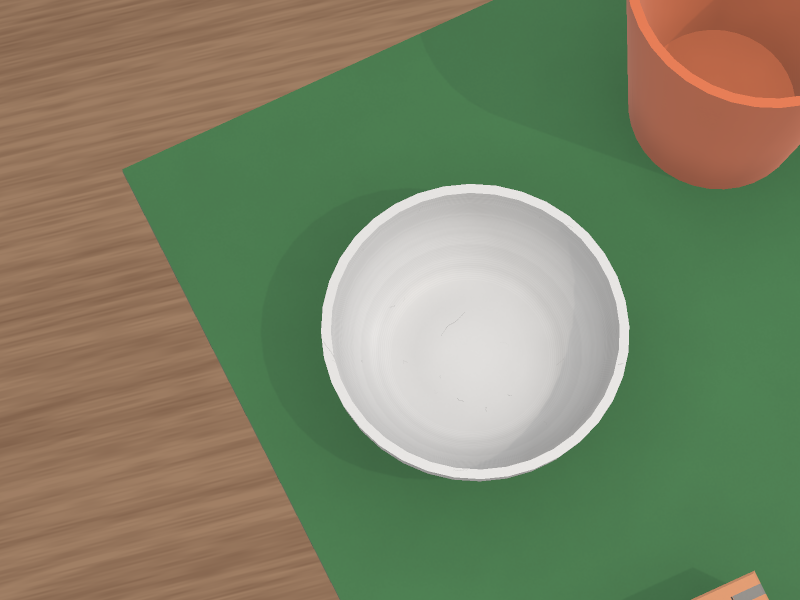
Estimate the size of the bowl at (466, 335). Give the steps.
Real size ≈ 9.4 cm
Opposite edges: (340, 399), (610, 264)
Size in the image = √((610 - 340)² + (399 - 264)²) = 302 px
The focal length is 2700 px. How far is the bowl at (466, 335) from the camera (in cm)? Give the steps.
Distance = focal length × real size / size in the image = 2700 × 9.4 / 302 = 84.0 cm
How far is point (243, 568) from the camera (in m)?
1.618
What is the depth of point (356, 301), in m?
0.846
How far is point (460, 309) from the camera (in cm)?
85.9
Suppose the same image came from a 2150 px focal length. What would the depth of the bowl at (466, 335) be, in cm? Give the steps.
Distance = focal length × real size / size in the image = 2150 × 9.4 / 302 = 66.9 cm
